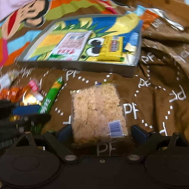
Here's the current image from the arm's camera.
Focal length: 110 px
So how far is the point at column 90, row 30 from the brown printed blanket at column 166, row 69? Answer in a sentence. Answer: I get 246 millimetres.
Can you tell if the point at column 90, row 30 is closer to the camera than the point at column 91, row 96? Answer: no
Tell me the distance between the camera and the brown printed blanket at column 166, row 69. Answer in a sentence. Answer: I'd estimate 158 millimetres.
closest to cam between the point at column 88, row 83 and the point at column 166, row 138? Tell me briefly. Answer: Looks like the point at column 166, row 138.
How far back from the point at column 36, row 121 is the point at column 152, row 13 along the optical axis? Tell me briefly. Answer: Just about 90 millimetres.
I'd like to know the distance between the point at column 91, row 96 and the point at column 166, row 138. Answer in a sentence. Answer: It comes to 110 millimetres.
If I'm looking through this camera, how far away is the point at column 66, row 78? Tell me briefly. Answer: Close to 218 millimetres.
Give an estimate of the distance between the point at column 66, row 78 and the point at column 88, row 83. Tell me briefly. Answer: About 53 millimetres apart.
